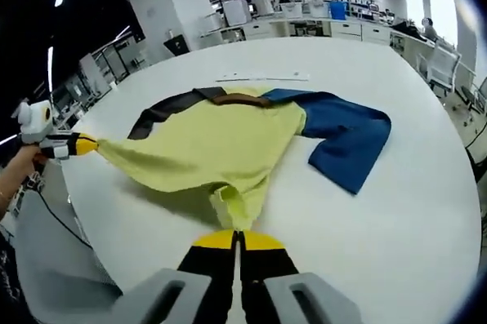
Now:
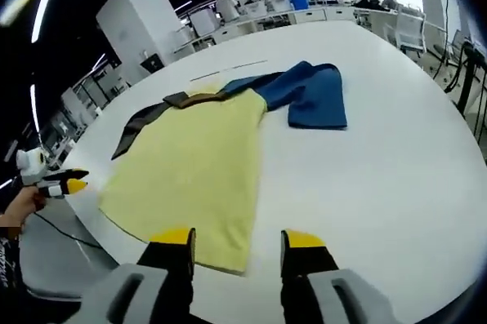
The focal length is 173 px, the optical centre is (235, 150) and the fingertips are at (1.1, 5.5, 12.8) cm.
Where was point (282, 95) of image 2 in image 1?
[322, 126]
